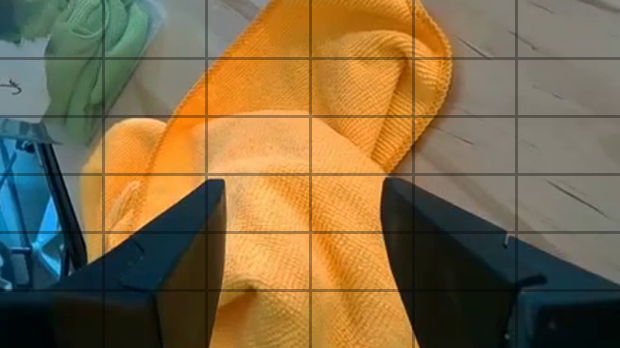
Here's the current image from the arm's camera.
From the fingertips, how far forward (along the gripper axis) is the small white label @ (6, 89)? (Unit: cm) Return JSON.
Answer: {"result_cm": 21.4}
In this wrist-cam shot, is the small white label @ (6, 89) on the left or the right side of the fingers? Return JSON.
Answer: {"result": "left"}
